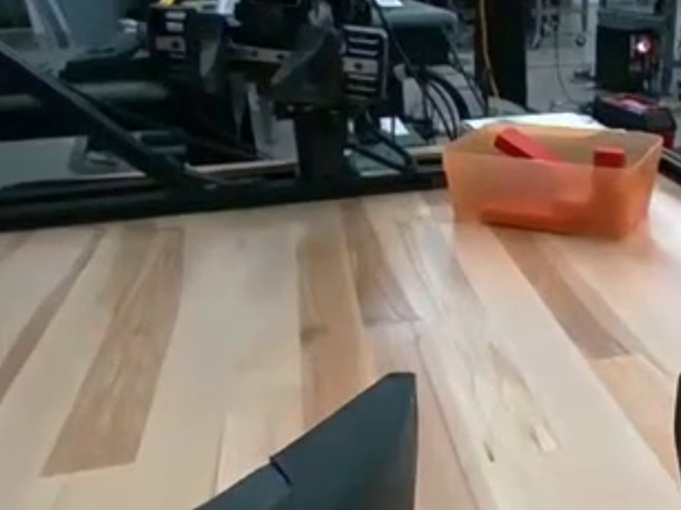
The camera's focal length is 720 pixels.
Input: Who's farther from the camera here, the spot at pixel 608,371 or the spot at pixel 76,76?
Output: the spot at pixel 76,76
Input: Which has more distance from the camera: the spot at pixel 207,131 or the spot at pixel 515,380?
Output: the spot at pixel 207,131
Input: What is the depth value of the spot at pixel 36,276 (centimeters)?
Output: 64.0 centimeters
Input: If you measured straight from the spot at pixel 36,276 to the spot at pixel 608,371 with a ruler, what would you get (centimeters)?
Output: 46.7 centimeters
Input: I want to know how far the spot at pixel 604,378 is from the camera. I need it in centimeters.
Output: 40.8 centimeters
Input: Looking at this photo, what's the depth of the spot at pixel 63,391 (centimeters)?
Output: 46.3 centimeters
